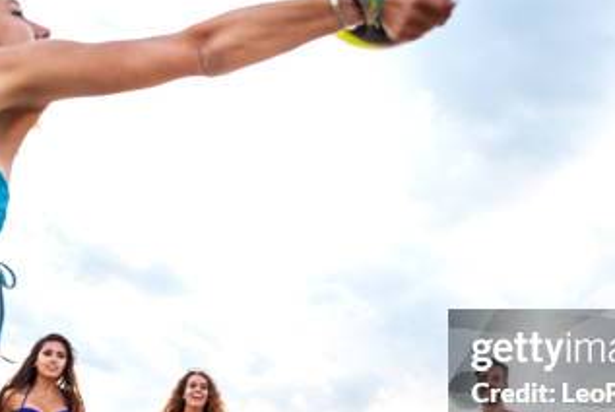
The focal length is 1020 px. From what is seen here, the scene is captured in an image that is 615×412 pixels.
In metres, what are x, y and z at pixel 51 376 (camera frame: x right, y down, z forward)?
(-2.59, 1.72, 10.38)

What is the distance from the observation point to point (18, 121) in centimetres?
210

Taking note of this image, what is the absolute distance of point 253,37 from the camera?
6.89 feet

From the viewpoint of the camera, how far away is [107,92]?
6.74ft

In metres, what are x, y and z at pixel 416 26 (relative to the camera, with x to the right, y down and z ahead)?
(0.23, -0.38, 2.17)

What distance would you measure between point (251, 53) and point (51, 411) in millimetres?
8743

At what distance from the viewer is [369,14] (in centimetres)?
214

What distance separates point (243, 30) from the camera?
209cm

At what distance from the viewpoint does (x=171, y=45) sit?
6.81ft

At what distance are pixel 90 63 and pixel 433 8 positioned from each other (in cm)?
71

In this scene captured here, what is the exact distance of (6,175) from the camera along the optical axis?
2093 mm

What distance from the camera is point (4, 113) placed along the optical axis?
206cm

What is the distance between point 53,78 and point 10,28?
0.36m

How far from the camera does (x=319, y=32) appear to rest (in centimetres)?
213

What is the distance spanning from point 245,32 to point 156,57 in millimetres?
188

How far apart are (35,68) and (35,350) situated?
29.6 feet

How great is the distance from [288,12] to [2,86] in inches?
23.0

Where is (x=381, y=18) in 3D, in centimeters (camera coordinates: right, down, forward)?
(16, -40, 217)
